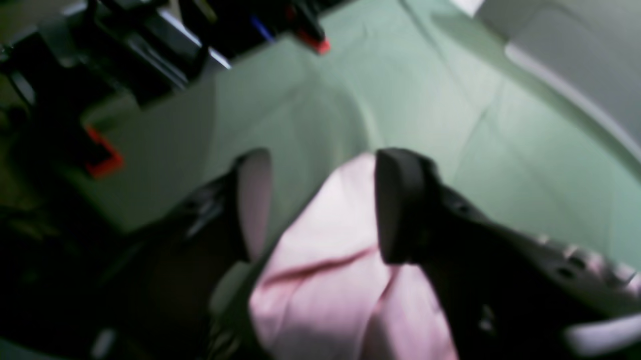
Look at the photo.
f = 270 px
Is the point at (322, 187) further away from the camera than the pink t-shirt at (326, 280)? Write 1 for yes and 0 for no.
1

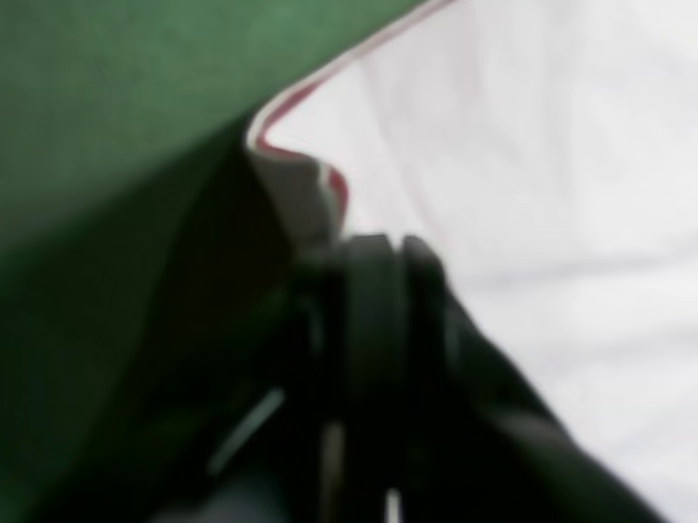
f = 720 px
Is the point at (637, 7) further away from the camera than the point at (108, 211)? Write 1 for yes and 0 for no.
1

